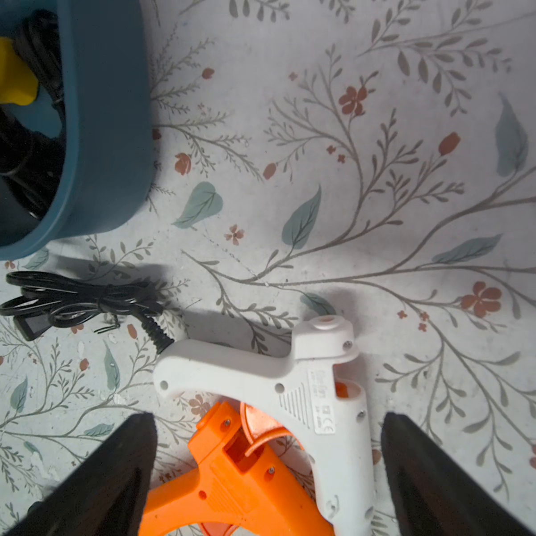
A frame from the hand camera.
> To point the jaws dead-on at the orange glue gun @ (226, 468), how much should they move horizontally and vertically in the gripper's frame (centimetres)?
2.3 to the left / 7.7 down
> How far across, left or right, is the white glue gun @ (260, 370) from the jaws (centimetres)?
0.5 to the left
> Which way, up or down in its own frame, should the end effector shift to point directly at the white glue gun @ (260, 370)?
down
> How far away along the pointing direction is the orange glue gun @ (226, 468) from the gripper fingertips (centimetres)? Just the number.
3.5
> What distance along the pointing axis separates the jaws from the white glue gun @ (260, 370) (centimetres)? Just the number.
5.1
